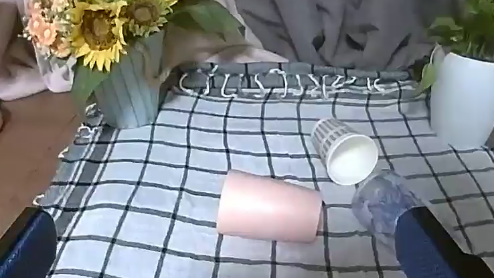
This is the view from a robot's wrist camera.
If this photo were mirrored top-to-bottom, would the pink cup near column 265, row 208 appear on the right or left of the white paper cup near column 351, row 154?
A. left
B. right
A

For a loop over y counting down from height-1 in top-left-origin pixel coordinates, which is reached first, the pink cup near column 265, row 208 or the white paper cup near column 351, row 154?
A. the white paper cup
B. the pink cup
B

If you nudge a selection box from the white paper cup near column 351, row 154 to the pink cup near column 265, row 208 on this image using arrow keys, do you press right or left?
A. right
B. left
B

Suppose someone pokes the white plant pot near column 470, row 90 so it slides right in the picture; does it go away from the centre or toward the centre of the frame?
A. away from the centre
B. toward the centre
A

If this image loads line by line from the top down, which of the white paper cup near column 351, row 154 or the pink cup near column 265, row 208 appears on screen first?
A. the pink cup
B. the white paper cup
B

Where should a robot be, left or right of the white plant pot near column 470, row 90, to push it away from the side edge of the picture it's nearest?
A. left
B. right
B

